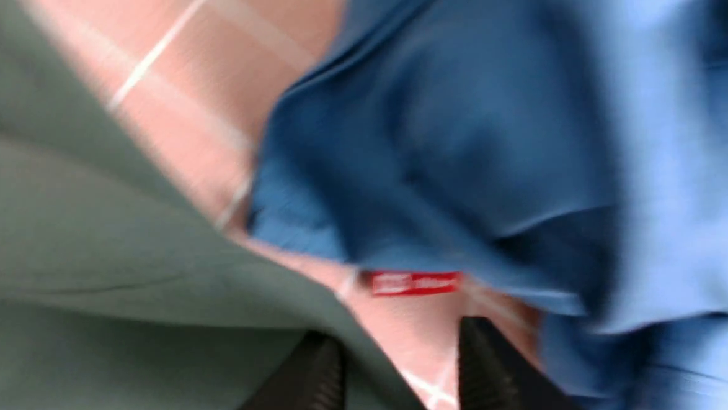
Of pixel (570,364) and pixel (509,135), which one is farther from the camera? -> pixel (570,364)
I'm trying to figure out if pixel (541,68) or pixel (411,115) is closer to the camera. Which? -> pixel (541,68)
depth from camera for pixel (403,369)
Use meters. Number only. -> 0.205
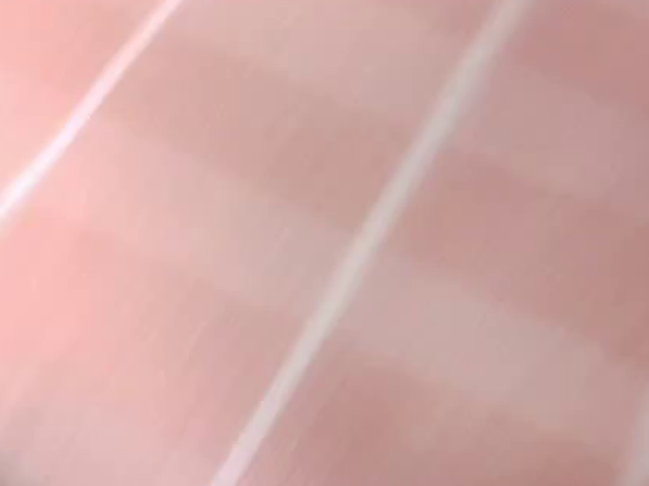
depth from camera for pixel (171,19)
Use meters. Number only. -> 0.212
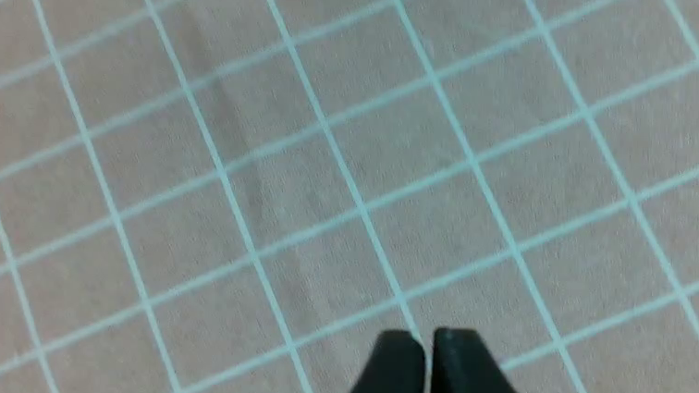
depth from camera for pixel (175,52)
Use meters. Number only. -> 0.356
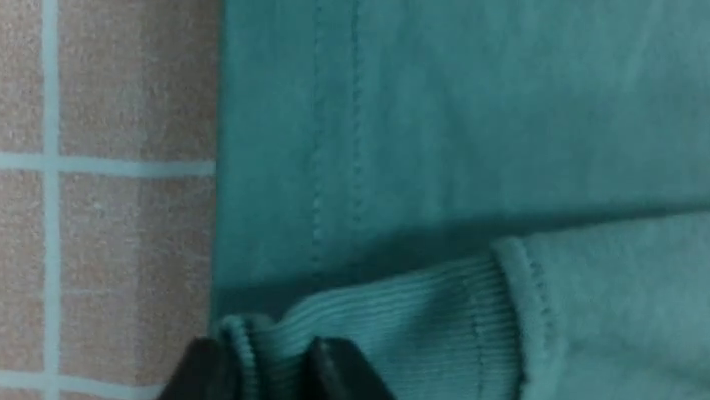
depth from camera for pixel (383,398)
Use meters. Number only. -> 0.098
